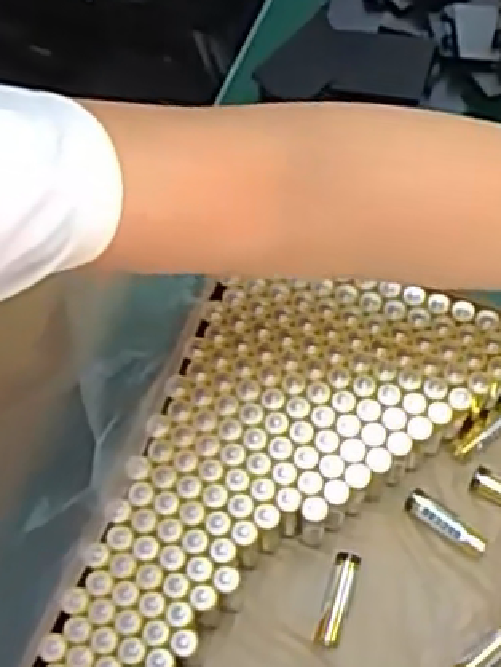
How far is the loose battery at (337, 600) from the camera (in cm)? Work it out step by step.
Endpoints: (350, 553), (324, 649)
Physical size: about 5.3 cm
Size in pixels = sqrt((350 - 324)^2 + (649 - 553)^2) = 99 px
Focal length: about 990 px
Distance = focal length * physical size / size in pixels = 990 * 5.3 / 99 = 53.0 cm
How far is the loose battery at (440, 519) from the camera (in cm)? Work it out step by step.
Endpoints: (406, 497), (484, 553)
Physical size: about 5.1 cm
Size in pixels = sqrt((484 - 406)^2 + (553 - 497)^2) = 96 px
Distance = focal length * physical size / size in pixels = 990 * 5.1 / 96 = 52.6 cm
